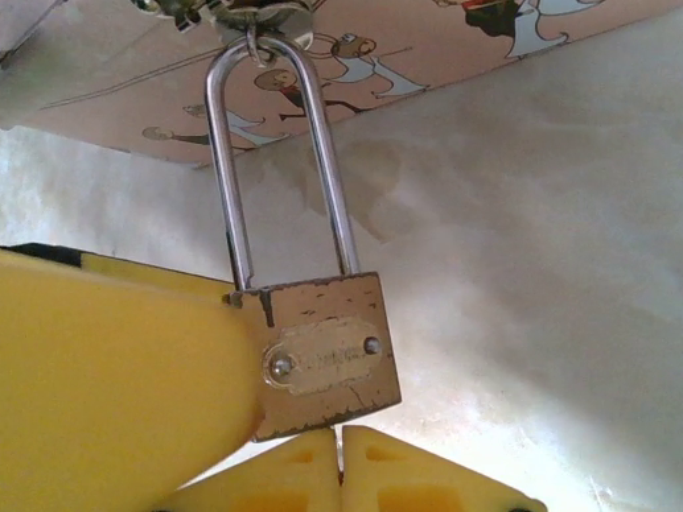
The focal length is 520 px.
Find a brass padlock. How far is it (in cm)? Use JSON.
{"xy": [321, 329], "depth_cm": 9.0}
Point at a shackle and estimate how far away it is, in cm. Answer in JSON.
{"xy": [245, 48], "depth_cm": 10.6}
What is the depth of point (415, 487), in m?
0.071
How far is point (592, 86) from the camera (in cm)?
11.6
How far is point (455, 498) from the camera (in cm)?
6.8
